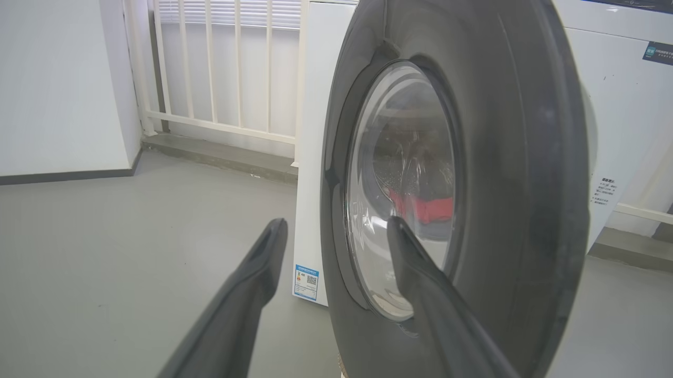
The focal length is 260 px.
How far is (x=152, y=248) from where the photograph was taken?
0.86 m

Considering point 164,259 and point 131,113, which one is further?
point 131,113

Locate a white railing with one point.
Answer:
(239, 79)

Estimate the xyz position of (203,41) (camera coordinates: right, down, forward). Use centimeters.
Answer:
(-65.8, -70.5, 123.9)

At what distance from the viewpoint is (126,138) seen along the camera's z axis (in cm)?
132.7

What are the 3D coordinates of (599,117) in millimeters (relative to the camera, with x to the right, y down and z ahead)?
(414, -105, 386)

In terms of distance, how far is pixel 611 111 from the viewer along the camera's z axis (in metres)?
0.38

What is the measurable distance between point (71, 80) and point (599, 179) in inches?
73.92

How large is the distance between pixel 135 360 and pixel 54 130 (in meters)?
1.32

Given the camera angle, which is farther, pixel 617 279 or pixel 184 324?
pixel 617 279

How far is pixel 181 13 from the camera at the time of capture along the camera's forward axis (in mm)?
1196

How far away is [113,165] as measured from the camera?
1.32 m

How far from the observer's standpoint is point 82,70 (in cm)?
111.7

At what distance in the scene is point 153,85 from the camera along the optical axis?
1.43 metres

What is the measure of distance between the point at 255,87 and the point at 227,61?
0.608ft

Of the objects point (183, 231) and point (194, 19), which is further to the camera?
point (194, 19)

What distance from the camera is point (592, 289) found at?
0.90 metres

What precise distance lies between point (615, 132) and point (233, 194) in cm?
130.2
